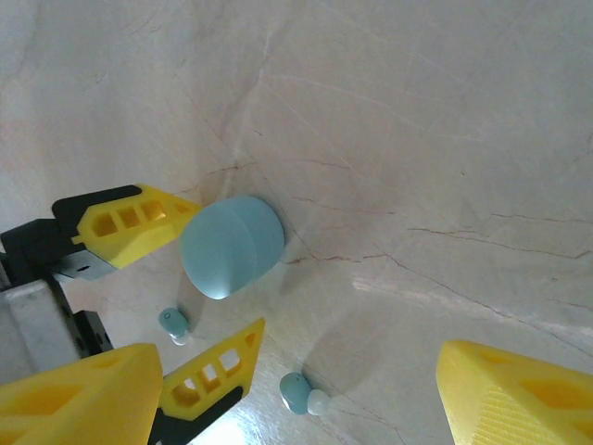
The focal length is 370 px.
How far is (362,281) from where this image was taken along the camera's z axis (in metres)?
0.15

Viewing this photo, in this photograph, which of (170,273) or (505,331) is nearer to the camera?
(505,331)

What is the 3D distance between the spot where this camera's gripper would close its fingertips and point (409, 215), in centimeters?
6.8

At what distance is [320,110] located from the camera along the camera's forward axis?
5.52 inches

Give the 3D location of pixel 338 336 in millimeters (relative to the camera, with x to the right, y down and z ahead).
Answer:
(22, 53, 171)

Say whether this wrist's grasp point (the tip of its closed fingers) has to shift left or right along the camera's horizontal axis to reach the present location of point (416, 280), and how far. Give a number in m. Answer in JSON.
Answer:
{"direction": "right", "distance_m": 0.045}

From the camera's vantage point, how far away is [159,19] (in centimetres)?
17.9

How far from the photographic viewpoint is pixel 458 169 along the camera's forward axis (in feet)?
0.38

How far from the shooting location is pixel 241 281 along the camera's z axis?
16.3cm

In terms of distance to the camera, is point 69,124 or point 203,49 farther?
point 69,124

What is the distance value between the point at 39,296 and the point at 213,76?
0.12m

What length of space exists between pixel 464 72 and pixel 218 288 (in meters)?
0.13

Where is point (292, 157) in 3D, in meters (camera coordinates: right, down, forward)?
(0.000, -0.028, 0.155)

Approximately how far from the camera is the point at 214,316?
23.1cm

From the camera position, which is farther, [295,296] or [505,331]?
[295,296]

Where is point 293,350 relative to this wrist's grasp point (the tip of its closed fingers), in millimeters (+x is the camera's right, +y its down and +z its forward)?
(-1, 33, 101)

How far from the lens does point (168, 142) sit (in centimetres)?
20.5

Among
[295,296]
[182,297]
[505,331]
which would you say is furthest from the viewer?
[182,297]

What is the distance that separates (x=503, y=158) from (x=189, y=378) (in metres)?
0.14

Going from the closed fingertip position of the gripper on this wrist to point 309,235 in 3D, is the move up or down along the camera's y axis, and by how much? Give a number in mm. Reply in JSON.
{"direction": "up", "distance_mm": 30}

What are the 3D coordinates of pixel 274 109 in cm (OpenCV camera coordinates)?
(-0.7, -4.8, 15.3)

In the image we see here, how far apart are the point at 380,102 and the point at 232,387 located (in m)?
0.13

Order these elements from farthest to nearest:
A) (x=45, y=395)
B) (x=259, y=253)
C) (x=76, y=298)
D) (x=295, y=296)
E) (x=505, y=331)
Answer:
1. (x=76, y=298)
2. (x=295, y=296)
3. (x=259, y=253)
4. (x=505, y=331)
5. (x=45, y=395)

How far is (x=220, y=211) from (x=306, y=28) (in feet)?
0.26

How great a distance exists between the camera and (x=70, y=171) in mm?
299

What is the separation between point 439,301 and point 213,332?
6.08 inches

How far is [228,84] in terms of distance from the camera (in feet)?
0.54
